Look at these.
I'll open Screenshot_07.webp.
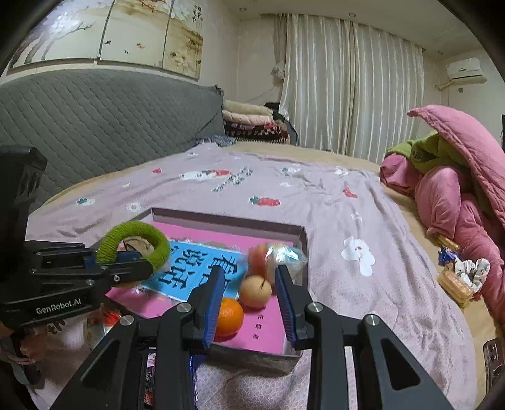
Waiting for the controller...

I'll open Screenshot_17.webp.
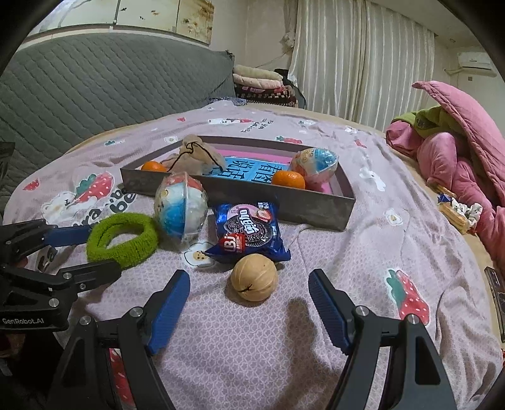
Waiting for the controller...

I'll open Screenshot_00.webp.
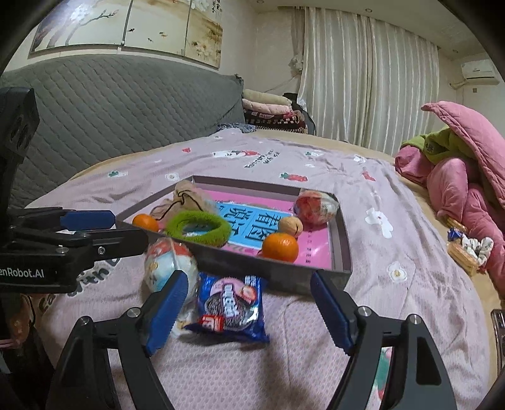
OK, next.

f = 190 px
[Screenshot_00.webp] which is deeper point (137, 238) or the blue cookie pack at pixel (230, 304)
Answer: blue cookie pack at pixel (230, 304)
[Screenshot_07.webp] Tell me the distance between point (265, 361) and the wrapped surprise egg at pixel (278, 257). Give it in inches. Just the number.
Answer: 4.2
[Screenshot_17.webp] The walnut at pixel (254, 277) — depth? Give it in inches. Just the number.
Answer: 4.8
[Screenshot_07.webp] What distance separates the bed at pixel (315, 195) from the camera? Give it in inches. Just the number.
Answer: 20.8
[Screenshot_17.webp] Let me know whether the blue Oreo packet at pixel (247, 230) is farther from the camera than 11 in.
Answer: no
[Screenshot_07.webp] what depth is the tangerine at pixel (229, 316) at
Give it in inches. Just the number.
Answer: 5.9
